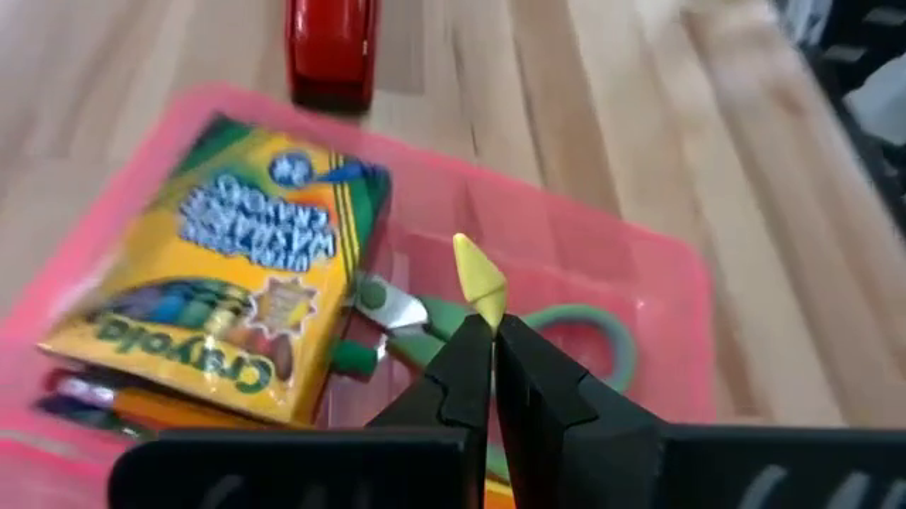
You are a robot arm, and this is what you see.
Side to side, the width of the yellow-green crayon box is about 7.9cm.
In this image, the depth of the yellow-green crayon box is roughly 15.6cm.
The range from the camera to the green-handled scissors is 20.1cm.
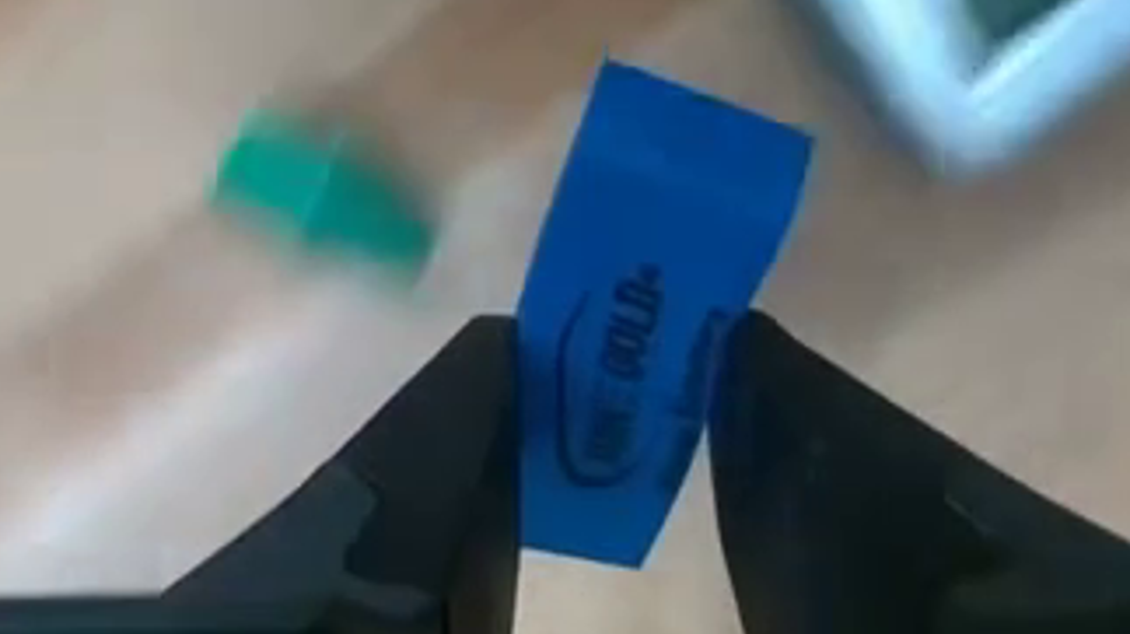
Side to side, the width of the tiny green eraser near (323, 194) is about 1.4cm.
In this image, the depth of the small blue eraser near (662, 218) is roughly 9.6cm.
The range from the camera to the tiny green eraser near (323, 194) is 12.4cm.
